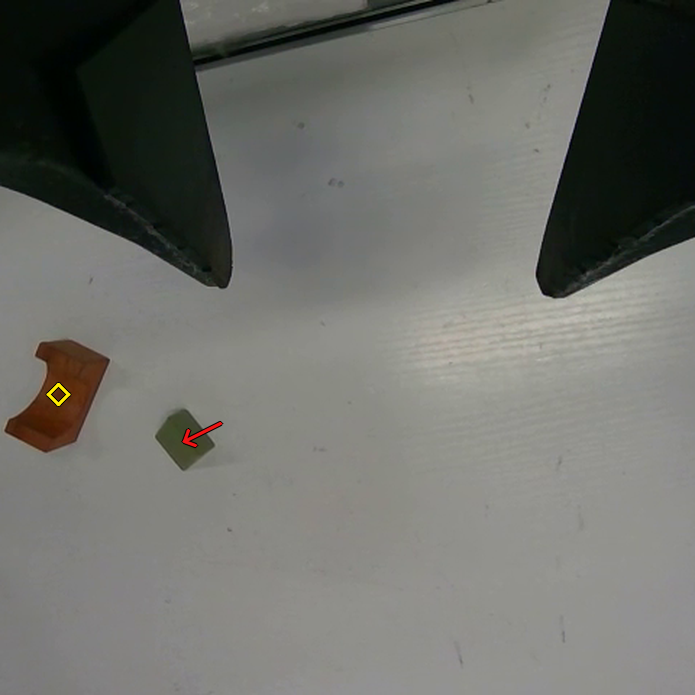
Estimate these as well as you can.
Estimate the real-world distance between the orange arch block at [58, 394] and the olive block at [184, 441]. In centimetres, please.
8.3 cm.
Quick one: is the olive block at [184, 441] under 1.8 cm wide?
No.
